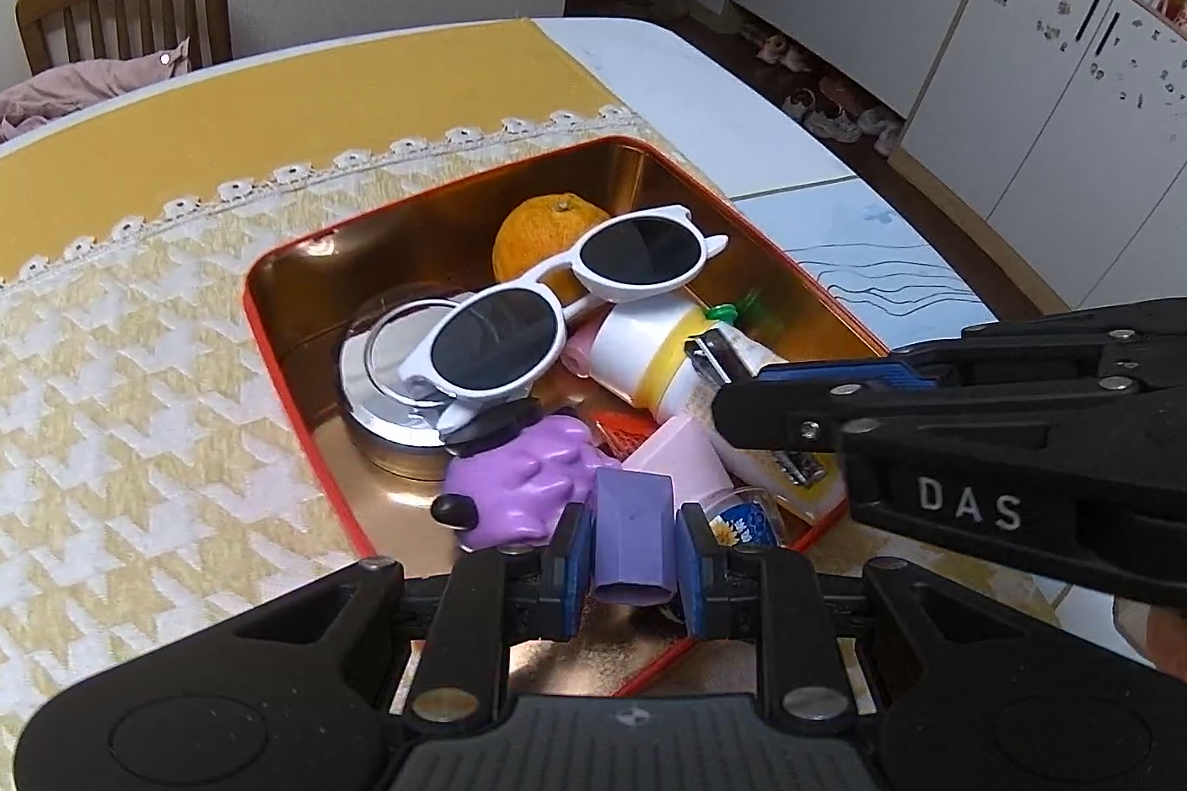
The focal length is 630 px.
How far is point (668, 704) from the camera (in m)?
0.060
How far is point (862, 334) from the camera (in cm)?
22.8
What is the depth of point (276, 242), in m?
0.280
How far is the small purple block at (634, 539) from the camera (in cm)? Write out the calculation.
True size ≈ 3.3 cm
Opposite edges: (634, 605), (635, 471)
Size in pixels = sqrt((635 - 634)^2 + (605 - 471)^2) = 134 px
Depth = focal length * true size / size in pixels = 630 * 3.3 / 134 = 15.5 cm
